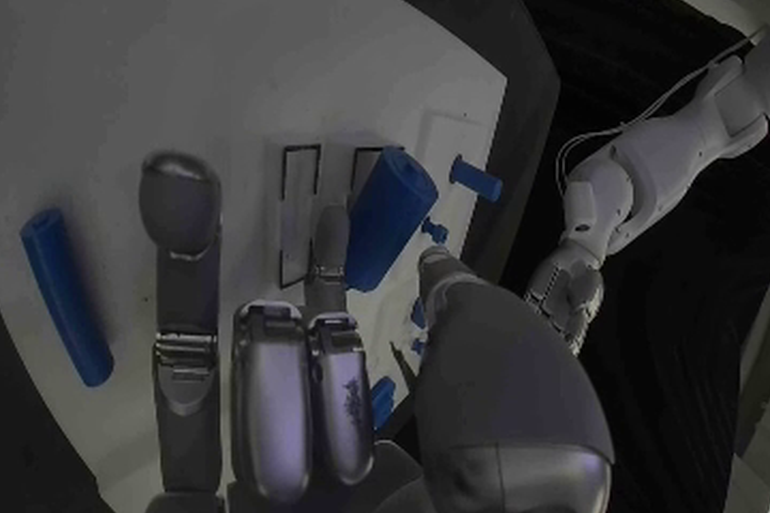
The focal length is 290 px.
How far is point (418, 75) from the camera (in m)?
0.167
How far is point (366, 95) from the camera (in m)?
0.143
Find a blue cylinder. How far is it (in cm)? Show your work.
Pixel: (396, 195)
Edges: (353, 203), (408, 240)
Apparent span = √((408 − 353)² + (240 − 203)²) = 66 px
Physical span ≈ 3.2 cm
Depth = focal length × physical span / apparent span = 290 × 3.2 / 66 = 14.1 cm
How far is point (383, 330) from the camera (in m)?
0.265
